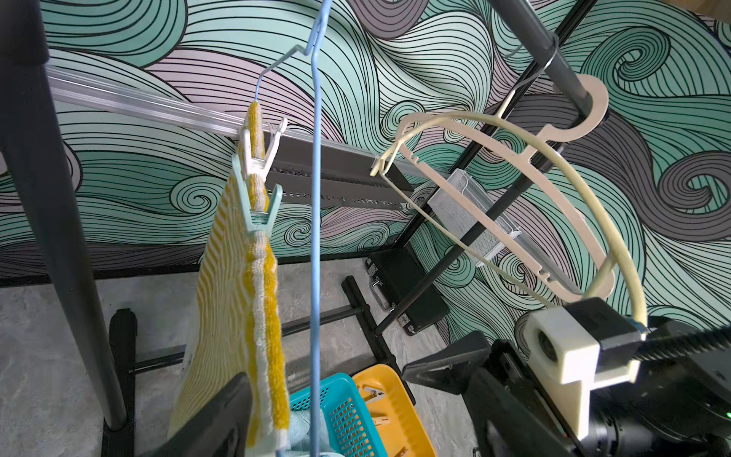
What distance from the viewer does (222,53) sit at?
41.7 centimetres

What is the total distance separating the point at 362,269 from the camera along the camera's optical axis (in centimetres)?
95.3

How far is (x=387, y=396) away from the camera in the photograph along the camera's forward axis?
0.67 metres

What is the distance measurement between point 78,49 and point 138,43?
0.07m

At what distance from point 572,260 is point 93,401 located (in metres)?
1.07

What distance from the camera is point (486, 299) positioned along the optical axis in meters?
0.86

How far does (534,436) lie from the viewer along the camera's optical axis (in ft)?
0.20

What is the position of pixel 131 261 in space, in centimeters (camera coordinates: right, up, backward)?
(-53.6, -6.2, -60.0)

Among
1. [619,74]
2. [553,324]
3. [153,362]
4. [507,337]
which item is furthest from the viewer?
[507,337]

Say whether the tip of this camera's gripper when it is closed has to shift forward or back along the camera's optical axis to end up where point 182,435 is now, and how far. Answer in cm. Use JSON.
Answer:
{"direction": "back", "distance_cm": 3.0}

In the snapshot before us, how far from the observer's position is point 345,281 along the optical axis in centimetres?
84.7

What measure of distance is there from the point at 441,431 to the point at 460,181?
674 millimetres

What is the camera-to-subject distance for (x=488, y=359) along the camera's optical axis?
0.23 metres

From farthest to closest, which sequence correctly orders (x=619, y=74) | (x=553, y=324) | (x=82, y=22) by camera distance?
(x=619, y=74) → (x=82, y=22) → (x=553, y=324)

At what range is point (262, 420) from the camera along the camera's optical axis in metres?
0.08

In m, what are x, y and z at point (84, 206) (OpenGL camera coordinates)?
(-0.523, 0.048, -0.484)

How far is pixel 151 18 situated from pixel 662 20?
0.97 m

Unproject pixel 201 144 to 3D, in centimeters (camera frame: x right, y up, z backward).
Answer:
(-31.5, 16.4, -50.6)

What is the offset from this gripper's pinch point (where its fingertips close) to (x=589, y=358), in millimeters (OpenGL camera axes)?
(127, -14, -46)

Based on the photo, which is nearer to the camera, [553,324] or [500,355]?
[553,324]

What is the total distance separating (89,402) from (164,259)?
29.5 centimetres

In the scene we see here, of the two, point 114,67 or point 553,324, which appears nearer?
point 553,324

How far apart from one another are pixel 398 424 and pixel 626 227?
2.307 feet

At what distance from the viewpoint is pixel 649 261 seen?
579 mm

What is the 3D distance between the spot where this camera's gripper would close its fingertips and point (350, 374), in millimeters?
646

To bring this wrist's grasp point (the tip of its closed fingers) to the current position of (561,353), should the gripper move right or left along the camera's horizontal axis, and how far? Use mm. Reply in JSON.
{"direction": "right", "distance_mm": 113}

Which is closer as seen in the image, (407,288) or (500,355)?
(500,355)
